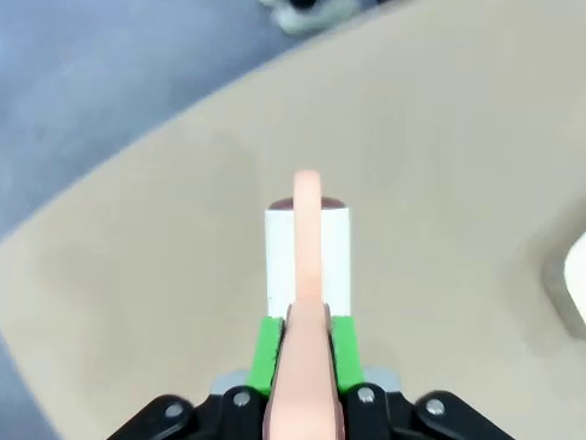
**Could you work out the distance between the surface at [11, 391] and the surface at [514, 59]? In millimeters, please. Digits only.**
1520

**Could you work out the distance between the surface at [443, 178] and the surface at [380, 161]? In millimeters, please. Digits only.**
72

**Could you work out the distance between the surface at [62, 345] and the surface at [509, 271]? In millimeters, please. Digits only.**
478

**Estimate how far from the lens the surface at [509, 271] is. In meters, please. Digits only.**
0.431

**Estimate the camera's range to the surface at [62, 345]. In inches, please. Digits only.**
15.3

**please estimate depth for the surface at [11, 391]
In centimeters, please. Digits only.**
109.8

